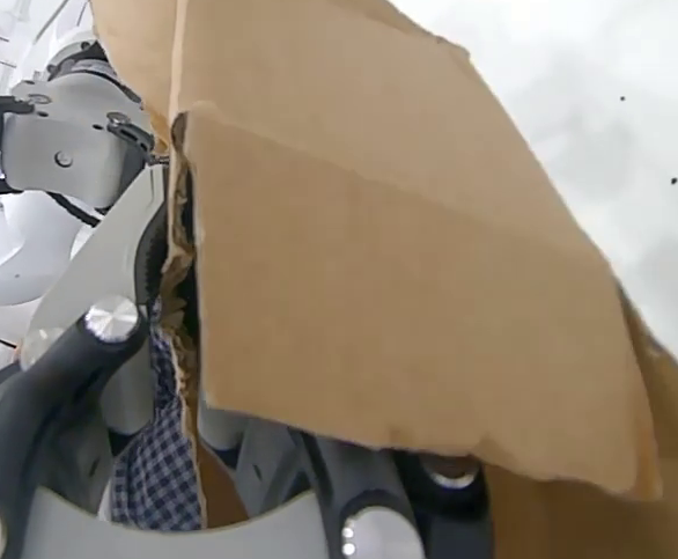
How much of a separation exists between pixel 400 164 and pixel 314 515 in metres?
0.051

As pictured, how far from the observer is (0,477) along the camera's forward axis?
6.1 centimetres

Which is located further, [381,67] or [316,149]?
[381,67]

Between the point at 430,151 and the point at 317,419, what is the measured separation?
5.0 cm

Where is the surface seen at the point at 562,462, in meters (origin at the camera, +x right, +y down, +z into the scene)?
(0.029, 0.024, 0.087)

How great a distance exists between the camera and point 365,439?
0.243ft

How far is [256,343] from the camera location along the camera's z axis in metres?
0.069

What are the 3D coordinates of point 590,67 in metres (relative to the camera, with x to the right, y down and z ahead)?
(0.138, -0.116, 0.322)

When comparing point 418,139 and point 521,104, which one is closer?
point 418,139

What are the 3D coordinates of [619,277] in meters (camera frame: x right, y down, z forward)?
(0.129, -0.002, 0.296)

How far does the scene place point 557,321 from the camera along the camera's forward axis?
94mm

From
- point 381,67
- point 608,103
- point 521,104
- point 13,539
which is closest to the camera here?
point 13,539

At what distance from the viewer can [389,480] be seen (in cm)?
7.4

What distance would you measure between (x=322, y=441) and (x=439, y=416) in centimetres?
1.6

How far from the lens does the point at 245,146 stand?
0.076 meters

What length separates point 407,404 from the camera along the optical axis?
0.258 ft

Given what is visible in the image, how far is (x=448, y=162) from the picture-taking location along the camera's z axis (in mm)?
98

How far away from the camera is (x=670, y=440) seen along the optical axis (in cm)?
9.5

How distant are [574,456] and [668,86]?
260mm

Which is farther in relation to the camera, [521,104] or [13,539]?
[521,104]

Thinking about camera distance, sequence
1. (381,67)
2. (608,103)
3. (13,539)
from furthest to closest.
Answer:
(608,103) > (381,67) > (13,539)

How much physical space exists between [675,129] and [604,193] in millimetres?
44
